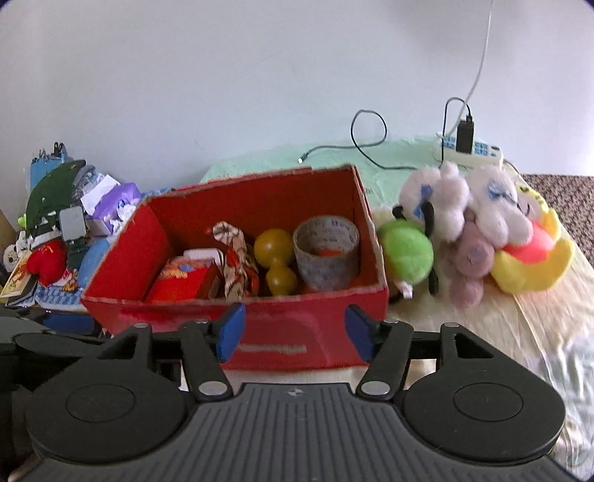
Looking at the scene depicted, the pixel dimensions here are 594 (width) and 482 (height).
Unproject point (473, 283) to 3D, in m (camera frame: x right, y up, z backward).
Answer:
(0.194, -0.047, -0.256)

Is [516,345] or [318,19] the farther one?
[318,19]

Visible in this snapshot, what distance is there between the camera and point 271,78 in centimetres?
58.5

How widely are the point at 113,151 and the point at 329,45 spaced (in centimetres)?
71.7

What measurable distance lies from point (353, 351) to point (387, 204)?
297 millimetres

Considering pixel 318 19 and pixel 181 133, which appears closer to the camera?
pixel 318 19

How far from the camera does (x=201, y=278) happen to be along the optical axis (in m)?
0.335

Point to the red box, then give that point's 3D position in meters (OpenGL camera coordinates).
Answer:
(260,315), at (-0.028, -0.058, -0.207)

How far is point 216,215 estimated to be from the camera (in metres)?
0.378

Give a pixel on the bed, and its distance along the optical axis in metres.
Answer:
(520, 323), 0.244 metres

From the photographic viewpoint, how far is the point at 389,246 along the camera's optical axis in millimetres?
238

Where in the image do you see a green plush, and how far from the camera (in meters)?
(405, 256), 0.233 meters

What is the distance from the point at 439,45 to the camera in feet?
1.575

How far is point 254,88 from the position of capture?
1.976 feet

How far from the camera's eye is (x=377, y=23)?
1.545ft

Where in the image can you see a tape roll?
[327, 256]

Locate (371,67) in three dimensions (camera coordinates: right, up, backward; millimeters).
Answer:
(179, 411, -548)

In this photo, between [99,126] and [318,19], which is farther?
[99,126]

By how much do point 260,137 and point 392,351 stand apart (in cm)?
70.1

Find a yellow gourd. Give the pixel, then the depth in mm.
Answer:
(277, 260), 353 mm

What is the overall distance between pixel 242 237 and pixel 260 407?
33.0 cm

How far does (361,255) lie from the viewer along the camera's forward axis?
0.332 meters
